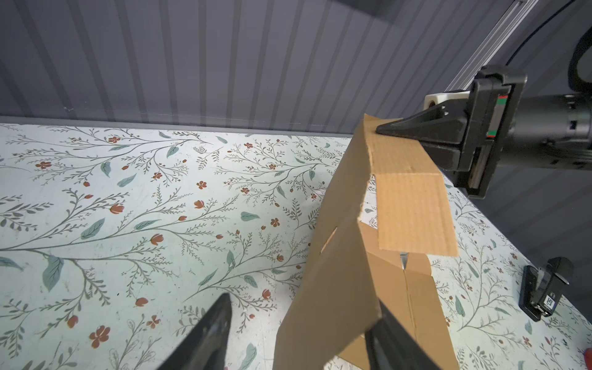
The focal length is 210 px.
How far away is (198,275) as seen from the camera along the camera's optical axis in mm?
272

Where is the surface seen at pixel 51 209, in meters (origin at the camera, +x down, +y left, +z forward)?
(0.030, 0.318, 0.269)

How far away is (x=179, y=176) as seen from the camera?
0.36 meters

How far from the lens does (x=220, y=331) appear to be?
76 mm

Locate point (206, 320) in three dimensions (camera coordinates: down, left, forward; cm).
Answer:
(4.6, 3.2, 7.6)

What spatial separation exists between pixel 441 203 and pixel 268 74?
0.43m

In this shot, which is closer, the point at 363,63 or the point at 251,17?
the point at 251,17

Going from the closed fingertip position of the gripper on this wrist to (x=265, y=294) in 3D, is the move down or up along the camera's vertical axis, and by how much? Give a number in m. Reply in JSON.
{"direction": "down", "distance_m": 0.089}

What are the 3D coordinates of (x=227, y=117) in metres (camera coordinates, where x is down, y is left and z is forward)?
(-0.151, 0.165, 0.501)

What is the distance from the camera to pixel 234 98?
18.67 inches

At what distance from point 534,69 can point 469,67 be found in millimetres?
145

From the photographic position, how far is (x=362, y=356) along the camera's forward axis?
257 millimetres

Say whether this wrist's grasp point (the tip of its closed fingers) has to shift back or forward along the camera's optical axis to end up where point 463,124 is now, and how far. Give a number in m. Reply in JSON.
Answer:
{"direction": "forward", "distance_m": 0.077}

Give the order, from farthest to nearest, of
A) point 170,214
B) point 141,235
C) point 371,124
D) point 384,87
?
1. point 384,87
2. point 170,214
3. point 141,235
4. point 371,124

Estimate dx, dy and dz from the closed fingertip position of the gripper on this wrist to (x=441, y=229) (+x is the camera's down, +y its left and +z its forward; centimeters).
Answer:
(-2.3, -9.3, 3.8)

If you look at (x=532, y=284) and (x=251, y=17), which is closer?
(x=251, y=17)

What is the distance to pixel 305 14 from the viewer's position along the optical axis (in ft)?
1.32

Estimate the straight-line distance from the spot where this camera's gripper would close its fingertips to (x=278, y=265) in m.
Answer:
0.23

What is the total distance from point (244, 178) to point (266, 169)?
54mm

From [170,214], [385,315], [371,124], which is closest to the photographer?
[385,315]

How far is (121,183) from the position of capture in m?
0.32

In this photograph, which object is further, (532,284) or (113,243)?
(532,284)

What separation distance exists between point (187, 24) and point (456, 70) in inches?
29.65

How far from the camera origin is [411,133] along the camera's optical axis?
203 mm

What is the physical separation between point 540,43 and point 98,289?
3.297ft

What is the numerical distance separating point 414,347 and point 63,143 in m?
0.50

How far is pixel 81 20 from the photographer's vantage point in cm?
31.1
